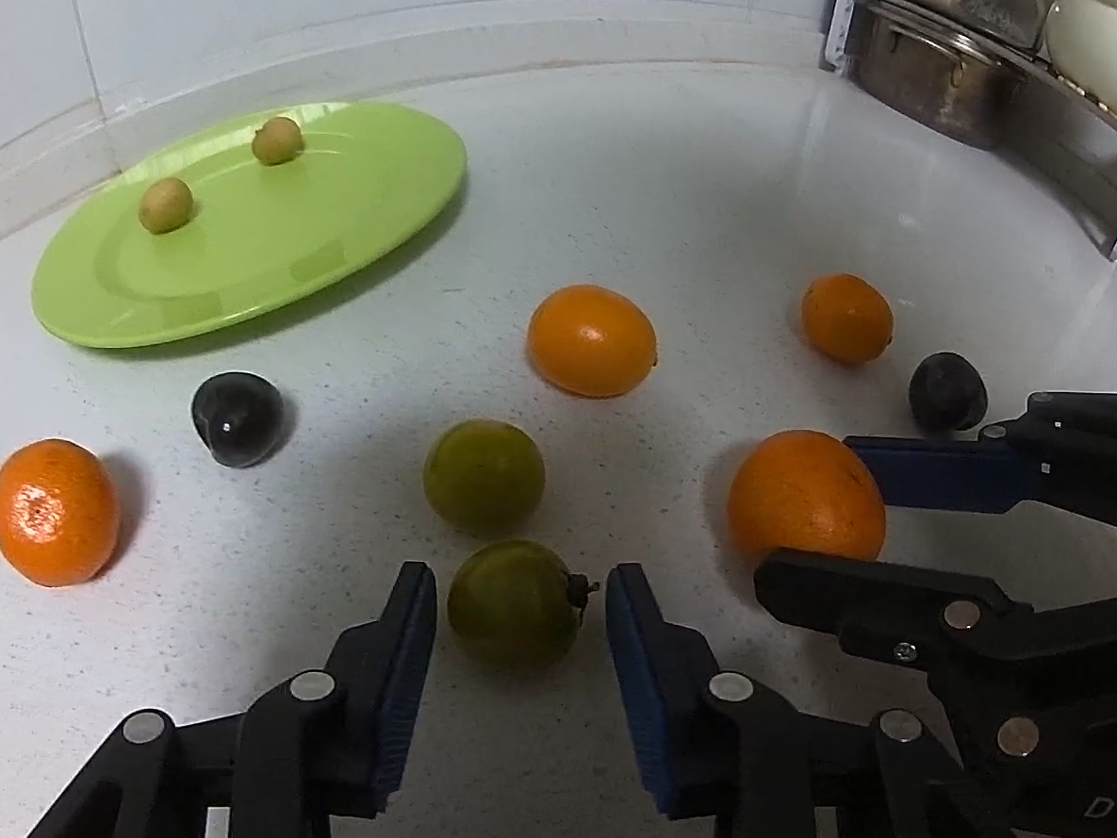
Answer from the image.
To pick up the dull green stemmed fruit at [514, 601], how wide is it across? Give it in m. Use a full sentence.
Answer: The dull green stemmed fruit at [514, 601] has a width of 0.027m.
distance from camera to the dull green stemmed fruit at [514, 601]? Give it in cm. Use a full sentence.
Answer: The dull green stemmed fruit at [514, 601] is at a depth of 10.9cm.
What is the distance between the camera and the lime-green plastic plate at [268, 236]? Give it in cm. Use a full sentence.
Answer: The lime-green plastic plate at [268, 236] has a depth from the camera of 22.6cm.
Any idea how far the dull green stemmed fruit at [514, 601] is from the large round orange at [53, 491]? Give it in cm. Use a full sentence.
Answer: In the real scene, the dull green stemmed fruit at [514, 601] and the large round orange at [53, 491] are separated by 11.8cm, point to point.
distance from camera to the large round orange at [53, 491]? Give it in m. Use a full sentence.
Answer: The distance between the lens and the large round orange at [53, 491] is 0.110m.
